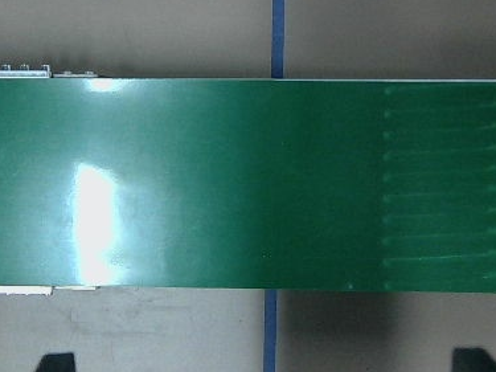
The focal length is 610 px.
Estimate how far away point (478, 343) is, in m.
0.504
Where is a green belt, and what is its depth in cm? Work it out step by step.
Position in the image: (308, 184)
Edges: (287, 288), (289, 81)
Apparent span = sqrt((289 - 287)^2 + (288 - 81)^2) = 207 px
Real span: about 14.6 cm
Depth = focal length * real span / apparent span = 610 * 14.6 / 207 = 43.0 cm
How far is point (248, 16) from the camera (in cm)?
49.7
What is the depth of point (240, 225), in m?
0.435
